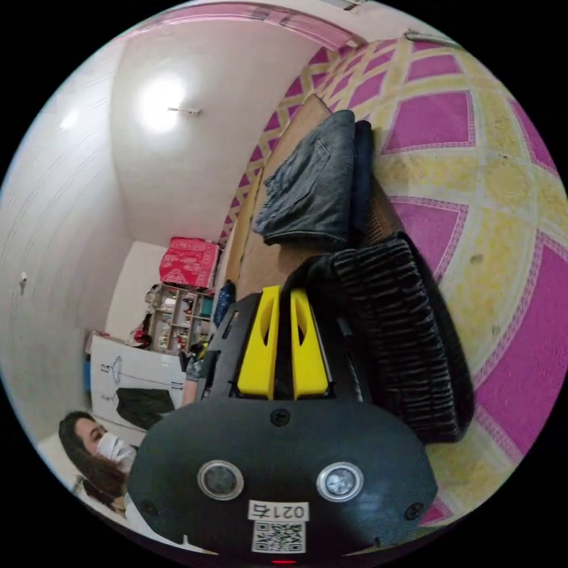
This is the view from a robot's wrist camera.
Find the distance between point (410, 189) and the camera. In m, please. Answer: Approx. 0.19 m.
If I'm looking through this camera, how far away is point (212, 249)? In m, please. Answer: Approx. 3.12 m.
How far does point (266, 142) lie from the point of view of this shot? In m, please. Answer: Approx. 1.41 m.
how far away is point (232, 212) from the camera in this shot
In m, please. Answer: Approx. 2.43 m.
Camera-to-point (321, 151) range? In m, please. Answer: Approx. 0.29 m.
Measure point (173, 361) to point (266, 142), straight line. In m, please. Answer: Approx. 3.37 m.
